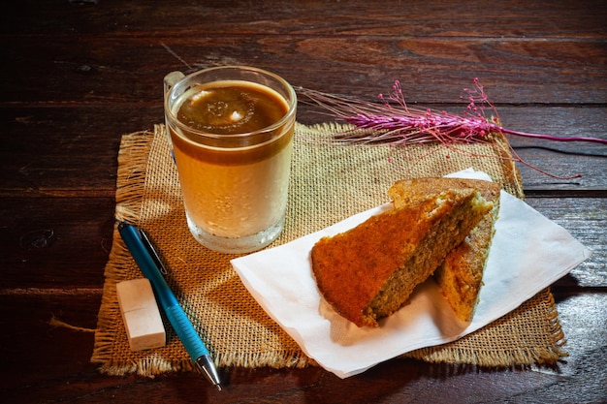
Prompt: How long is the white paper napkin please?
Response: The object referred to as the white paper napkin is roughly 8.5 inches long.

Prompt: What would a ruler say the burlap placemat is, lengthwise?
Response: The actual length of the burlap placemat is close to 12.1 inches.

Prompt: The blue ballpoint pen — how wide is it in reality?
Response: The blue ballpoint pen has a width of 0.4 inches.

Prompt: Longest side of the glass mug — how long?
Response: At full length, the glass mug measures close to 4.8 inches.

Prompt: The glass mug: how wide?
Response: The width of the glass mug is 3.1 inches.

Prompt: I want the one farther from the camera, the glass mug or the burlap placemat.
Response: Out of the glass mug and the burlap placemat, the one further from the camera is the burlap placemat.

